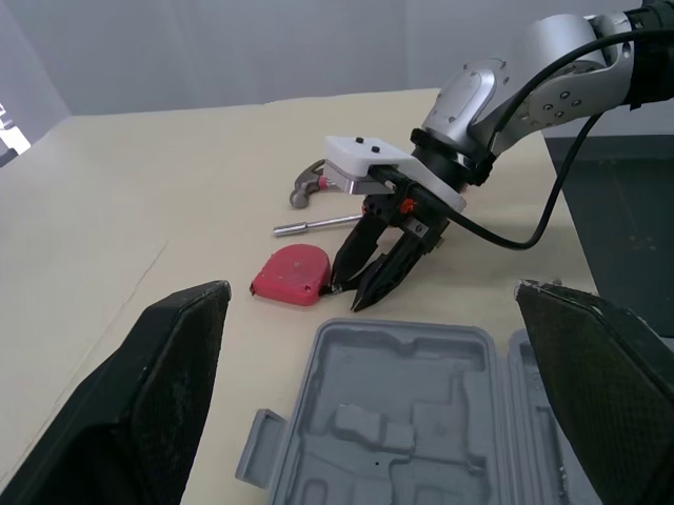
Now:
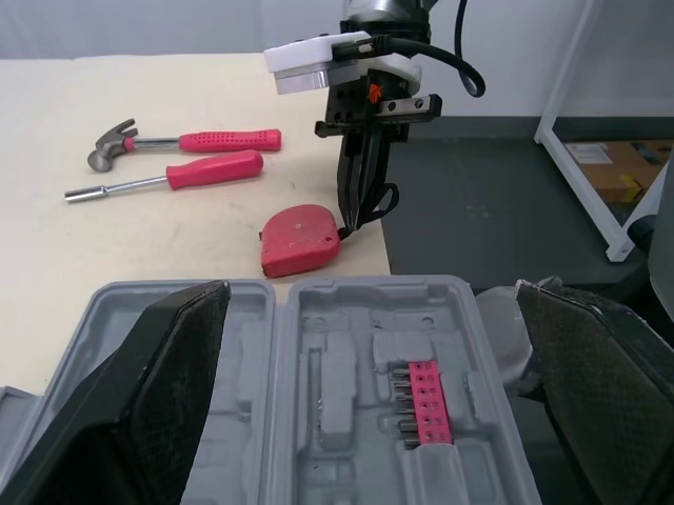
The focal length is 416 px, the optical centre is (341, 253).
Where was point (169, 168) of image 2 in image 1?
hidden
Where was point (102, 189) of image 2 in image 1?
[304, 225]
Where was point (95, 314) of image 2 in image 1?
[320, 347]
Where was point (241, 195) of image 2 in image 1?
hidden
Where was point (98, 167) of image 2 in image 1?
[297, 204]
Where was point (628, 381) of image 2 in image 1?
on the gripper
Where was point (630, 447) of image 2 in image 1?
on the gripper
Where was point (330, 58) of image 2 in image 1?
moved
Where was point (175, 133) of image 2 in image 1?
hidden
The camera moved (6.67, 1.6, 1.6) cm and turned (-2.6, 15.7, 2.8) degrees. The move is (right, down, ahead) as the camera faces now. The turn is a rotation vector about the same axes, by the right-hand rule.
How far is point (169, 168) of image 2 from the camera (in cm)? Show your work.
Match in image 1: hidden, so can't triangulate
Depth by eye: about 36.9 cm
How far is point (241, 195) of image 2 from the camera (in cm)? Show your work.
Match in image 1: hidden, so can't triangulate
Depth by eye: about 36.4 cm
